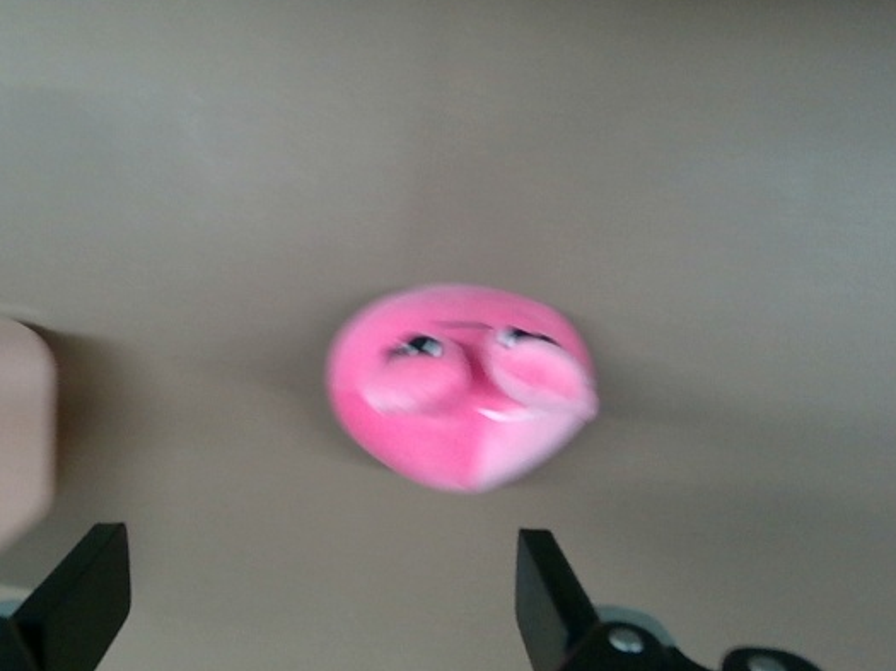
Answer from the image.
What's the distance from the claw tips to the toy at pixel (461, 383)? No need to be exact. 22 centimeters
